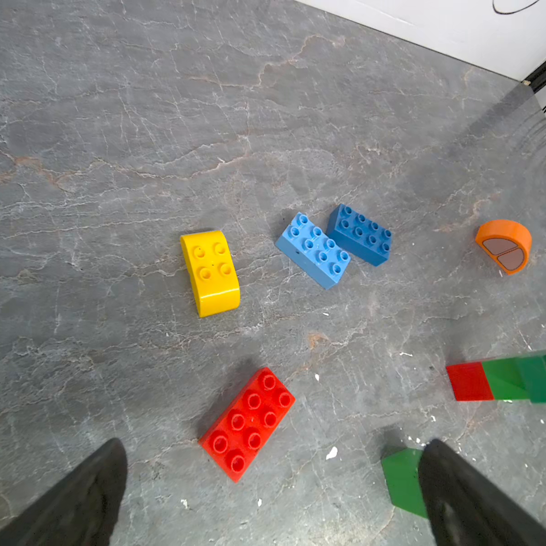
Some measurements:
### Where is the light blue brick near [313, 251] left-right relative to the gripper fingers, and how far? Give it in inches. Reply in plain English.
The left/right gap between the gripper fingers and the light blue brick near [313, 251] measures 1.3 inches right.

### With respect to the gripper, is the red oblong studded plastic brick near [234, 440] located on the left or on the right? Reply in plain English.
To center on the red oblong studded plastic brick near [234, 440], the arm must translate left.

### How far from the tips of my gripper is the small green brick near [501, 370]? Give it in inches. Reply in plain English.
The distance from the fingertips to the small green brick near [501, 370] is 10.0 inches.

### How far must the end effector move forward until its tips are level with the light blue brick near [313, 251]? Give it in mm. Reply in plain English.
The gripper's remaining advance to be level with the light blue brick near [313, 251] is 189 millimetres.

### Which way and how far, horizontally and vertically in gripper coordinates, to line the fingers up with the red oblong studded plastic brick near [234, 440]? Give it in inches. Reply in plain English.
The in-plane displacement from the gripper axis to the red oblong studded plastic brick near [234, 440] amounts to 1.0 inches left and 3.6 inches down.

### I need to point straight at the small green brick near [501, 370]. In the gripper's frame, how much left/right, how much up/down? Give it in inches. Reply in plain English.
The sideways and vertical offset from the gripper's axis to the small green brick near [501, 370] is 7.6 inches right and 3.7 inches down.

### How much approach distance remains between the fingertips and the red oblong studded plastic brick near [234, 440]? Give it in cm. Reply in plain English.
Depth-wise, along the approach, the red oblong studded plastic brick near [234, 440] lies in front of the fingers by 7.0 centimetres.

